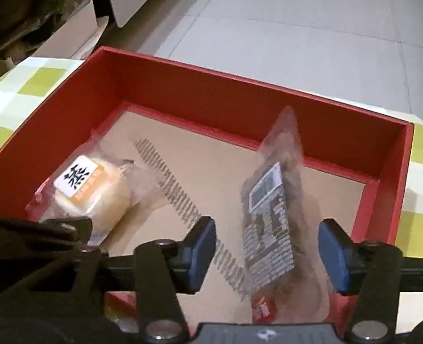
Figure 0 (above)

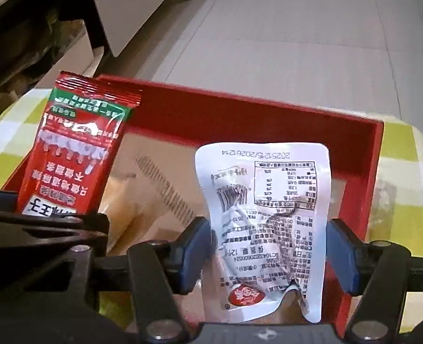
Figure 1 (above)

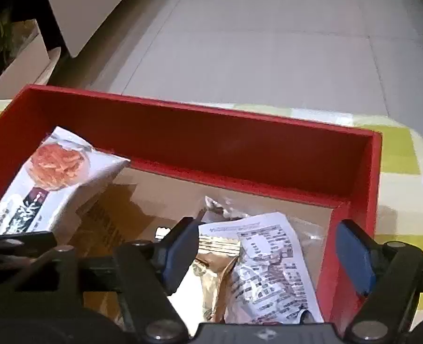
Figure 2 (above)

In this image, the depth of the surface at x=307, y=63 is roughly 76.2 centimetres.
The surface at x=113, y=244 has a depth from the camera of 24.0 centimetres.
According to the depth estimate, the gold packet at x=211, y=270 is 18.8 centimetres from the camera.
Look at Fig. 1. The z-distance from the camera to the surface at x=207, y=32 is 101.9 centimetres.
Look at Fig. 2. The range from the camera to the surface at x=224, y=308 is 18.0 centimetres.
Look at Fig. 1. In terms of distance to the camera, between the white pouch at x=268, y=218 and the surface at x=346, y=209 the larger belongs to the surface at x=346, y=209.
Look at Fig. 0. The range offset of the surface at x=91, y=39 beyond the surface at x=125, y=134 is 35.5 centimetres.
